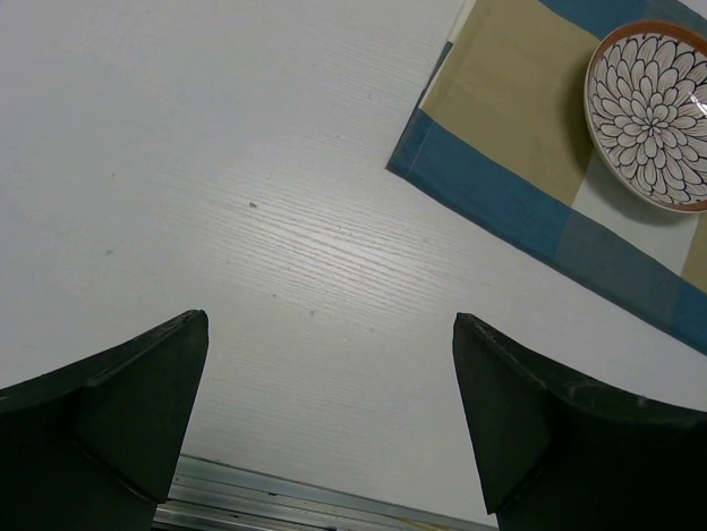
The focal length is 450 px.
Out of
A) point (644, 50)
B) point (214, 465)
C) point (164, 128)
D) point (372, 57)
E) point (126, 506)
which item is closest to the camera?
point (126, 506)

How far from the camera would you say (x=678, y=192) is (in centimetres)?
46.2

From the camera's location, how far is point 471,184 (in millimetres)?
424

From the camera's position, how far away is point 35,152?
13.78 inches

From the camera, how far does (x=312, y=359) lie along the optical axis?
1.209 feet

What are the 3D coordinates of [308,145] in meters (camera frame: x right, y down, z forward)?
(-0.040, -0.107, 0.399)

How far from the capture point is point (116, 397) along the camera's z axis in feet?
0.297

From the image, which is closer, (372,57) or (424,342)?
(424,342)

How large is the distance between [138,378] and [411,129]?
14.58 inches

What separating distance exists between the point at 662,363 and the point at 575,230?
157 mm

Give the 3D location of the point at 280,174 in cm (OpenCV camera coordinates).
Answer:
(-6.4, -8.0, 38.9)

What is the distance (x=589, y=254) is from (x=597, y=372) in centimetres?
11.3

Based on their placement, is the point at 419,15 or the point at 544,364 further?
the point at 419,15

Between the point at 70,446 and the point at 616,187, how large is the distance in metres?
0.510

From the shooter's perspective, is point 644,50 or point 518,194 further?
point 644,50

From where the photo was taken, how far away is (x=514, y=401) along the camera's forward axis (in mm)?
94

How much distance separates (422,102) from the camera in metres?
0.425

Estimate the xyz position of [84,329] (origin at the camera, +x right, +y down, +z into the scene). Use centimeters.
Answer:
(-20.8, 4.9, 33.6)

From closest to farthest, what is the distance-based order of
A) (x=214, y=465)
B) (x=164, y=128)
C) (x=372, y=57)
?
(x=214, y=465) → (x=164, y=128) → (x=372, y=57)

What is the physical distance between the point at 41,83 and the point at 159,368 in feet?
1.213

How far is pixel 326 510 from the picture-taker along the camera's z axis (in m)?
0.352

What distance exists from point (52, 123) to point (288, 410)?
303mm

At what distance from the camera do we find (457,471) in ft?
1.242
